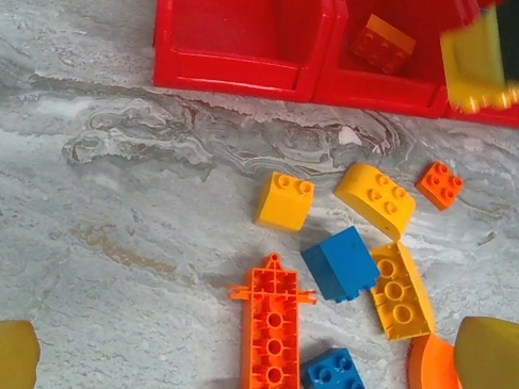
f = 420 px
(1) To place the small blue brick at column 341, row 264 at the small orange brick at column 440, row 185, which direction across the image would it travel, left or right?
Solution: right
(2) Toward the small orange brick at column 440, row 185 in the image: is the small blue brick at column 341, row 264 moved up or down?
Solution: up
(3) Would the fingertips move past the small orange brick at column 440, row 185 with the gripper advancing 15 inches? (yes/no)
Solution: yes
